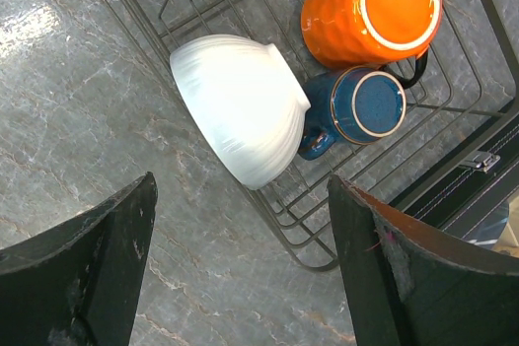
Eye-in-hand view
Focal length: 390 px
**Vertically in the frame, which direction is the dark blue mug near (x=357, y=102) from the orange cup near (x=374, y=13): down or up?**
Down.

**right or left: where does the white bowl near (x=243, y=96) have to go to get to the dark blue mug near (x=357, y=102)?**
Right.

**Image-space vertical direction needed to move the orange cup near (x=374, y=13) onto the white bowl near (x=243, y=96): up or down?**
Down.

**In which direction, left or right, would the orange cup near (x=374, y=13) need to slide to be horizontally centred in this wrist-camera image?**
Left.

